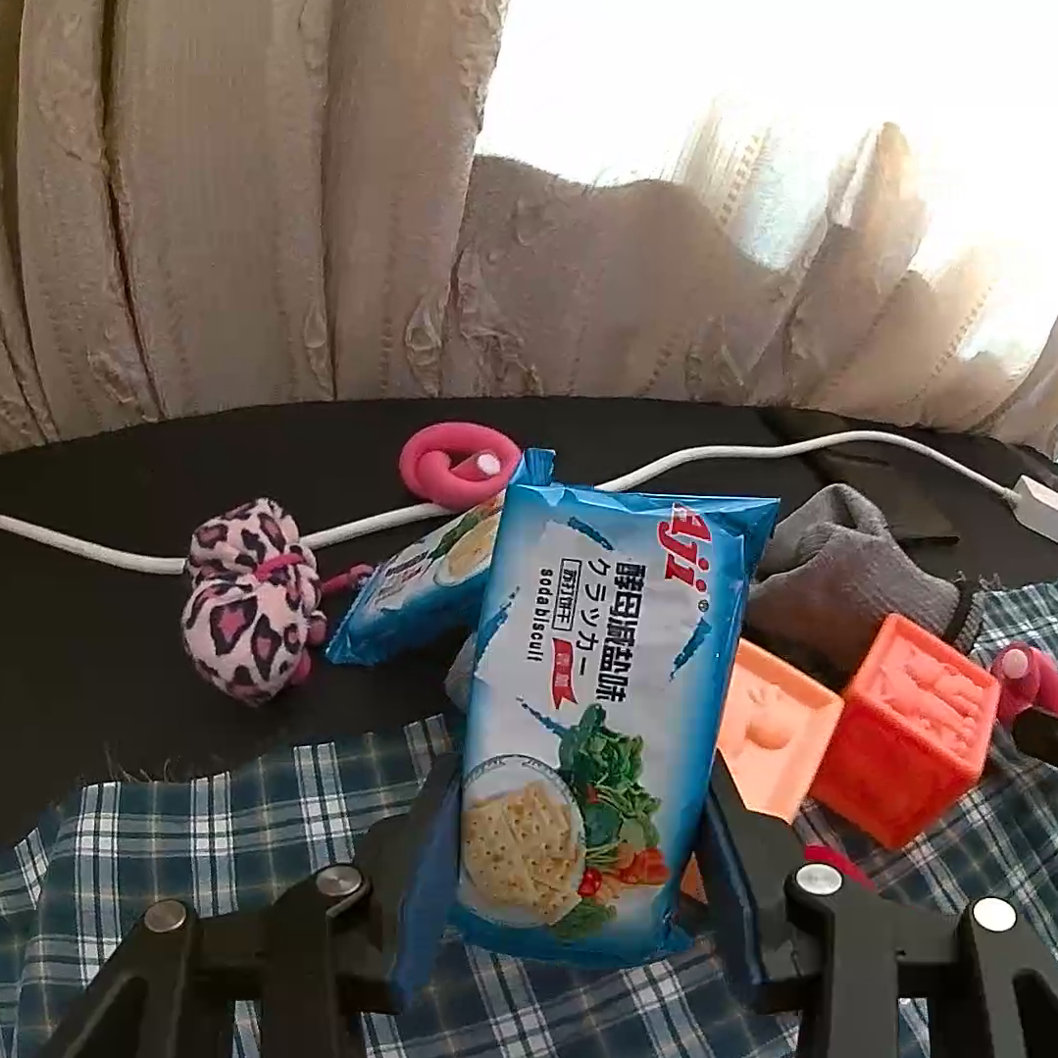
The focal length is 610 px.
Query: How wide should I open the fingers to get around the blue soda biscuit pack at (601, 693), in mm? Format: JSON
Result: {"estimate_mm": 44}
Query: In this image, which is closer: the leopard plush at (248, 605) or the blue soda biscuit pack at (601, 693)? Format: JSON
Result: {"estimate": "blue soda biscuit pack"}
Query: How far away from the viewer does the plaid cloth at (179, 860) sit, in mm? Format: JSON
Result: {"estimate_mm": 140}
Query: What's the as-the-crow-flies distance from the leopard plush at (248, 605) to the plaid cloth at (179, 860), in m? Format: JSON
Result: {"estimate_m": 0.085}
